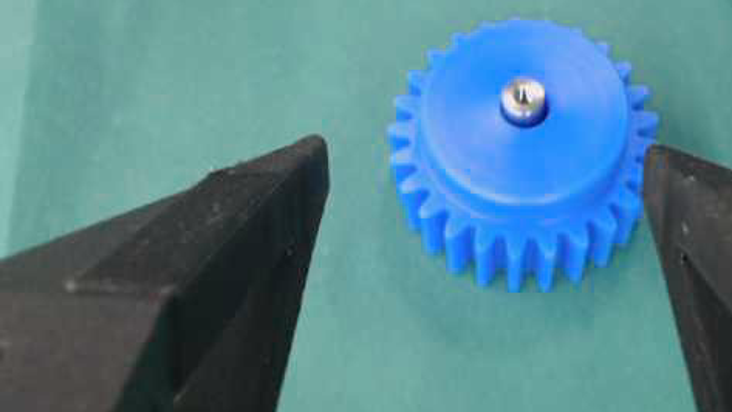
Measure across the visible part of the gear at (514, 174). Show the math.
Actual size ~ 7.8 cm
Edge pixels: (496, 276), (542, 20)
Apparent size = sqrt((542 - 496)**2 + (276 - 20)**2) = 260 px
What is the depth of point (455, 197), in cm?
27.8
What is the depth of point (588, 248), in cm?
29.3
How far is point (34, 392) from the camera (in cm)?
8.0
